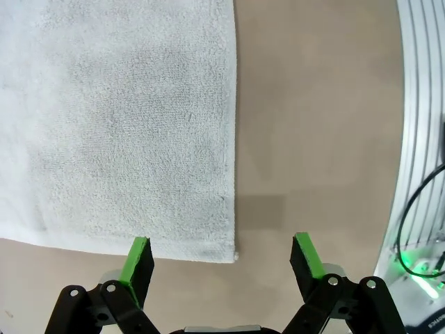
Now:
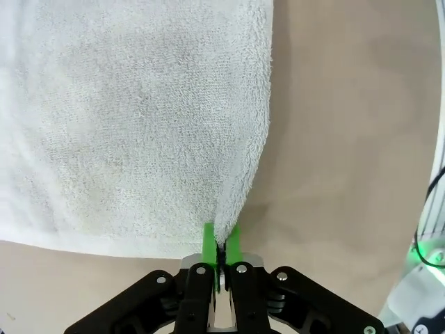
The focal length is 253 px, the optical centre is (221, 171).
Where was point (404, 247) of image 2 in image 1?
[367, 255]
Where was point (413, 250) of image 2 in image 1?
[396, 260]
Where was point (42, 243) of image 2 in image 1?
[34, 241]
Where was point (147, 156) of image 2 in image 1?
[117, 167]
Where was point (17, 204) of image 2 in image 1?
[14, 206]
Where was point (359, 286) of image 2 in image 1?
hidden
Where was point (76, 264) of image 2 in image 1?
[63, 260]
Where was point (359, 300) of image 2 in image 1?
hidden
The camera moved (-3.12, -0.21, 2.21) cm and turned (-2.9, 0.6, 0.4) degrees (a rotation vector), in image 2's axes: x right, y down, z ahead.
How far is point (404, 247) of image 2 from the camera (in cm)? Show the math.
In image 1: (367, 255)
Lens distortion: too large to triangulate
Estimated depth ≈ 16.9 cm
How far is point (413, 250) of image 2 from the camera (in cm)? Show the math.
In image 1: (396, 260)
Lens distortion: too large to triangulate
Estimated depth ≈ 32.6 cm
